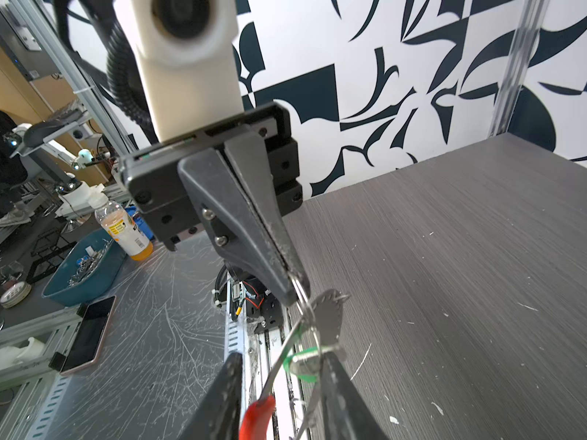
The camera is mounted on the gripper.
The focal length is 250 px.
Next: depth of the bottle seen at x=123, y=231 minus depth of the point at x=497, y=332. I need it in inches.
That's about 9.9 in.
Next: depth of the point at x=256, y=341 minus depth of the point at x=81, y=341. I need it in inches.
That's about -3.1 in.
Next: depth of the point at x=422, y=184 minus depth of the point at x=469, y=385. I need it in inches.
That's about 12.5 in.
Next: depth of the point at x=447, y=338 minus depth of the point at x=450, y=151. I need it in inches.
That's about -13.4 in.
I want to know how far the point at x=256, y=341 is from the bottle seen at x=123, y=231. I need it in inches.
Roughly 18.2 in.
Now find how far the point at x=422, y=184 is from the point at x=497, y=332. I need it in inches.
Close to 14.7 in.
